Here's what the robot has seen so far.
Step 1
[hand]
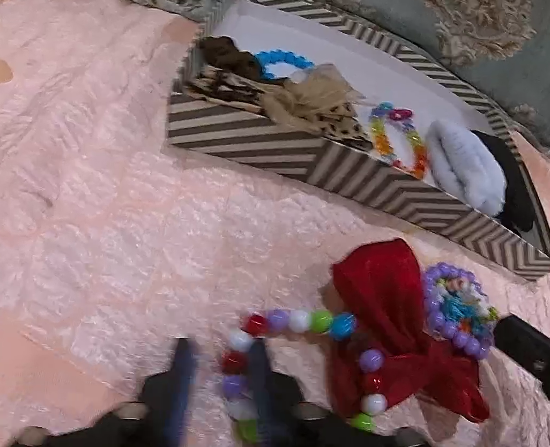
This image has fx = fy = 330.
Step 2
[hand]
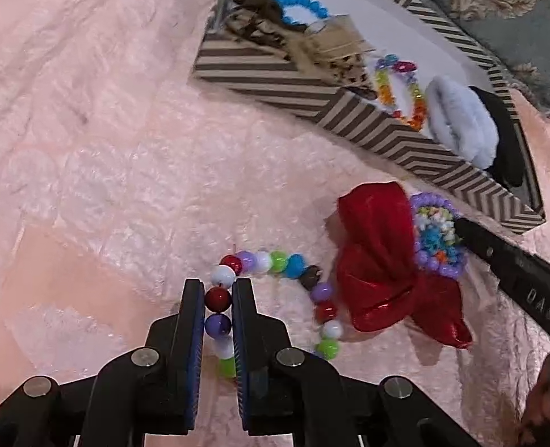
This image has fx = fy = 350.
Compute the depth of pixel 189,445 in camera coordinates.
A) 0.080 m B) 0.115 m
B) 0.115 m
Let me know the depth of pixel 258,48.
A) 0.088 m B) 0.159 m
B) 0.159 m
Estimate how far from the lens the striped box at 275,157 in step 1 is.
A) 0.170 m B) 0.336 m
A) 0.170 m
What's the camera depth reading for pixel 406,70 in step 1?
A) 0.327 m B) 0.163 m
A) 0.327 m
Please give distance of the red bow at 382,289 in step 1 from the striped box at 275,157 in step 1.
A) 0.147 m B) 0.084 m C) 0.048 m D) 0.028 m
B) 0.084 m
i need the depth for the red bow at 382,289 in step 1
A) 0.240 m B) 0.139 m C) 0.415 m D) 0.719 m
B) 0.139 m
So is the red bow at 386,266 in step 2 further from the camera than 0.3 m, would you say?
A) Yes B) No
B) No
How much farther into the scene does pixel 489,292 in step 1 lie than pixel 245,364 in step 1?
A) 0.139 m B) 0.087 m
B) 0.087 m
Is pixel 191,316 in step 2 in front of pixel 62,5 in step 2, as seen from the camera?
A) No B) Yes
B) Yes
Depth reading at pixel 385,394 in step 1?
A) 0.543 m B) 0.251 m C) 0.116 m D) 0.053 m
C) 0.116 m
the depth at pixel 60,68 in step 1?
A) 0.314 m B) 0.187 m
B) 0.187 m
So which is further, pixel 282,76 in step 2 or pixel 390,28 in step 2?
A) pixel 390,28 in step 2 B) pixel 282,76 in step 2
A) pixel 390,28 in step 2
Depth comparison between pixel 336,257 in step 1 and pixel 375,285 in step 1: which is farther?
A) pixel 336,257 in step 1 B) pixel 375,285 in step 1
A) pixel 336,257 in step 1
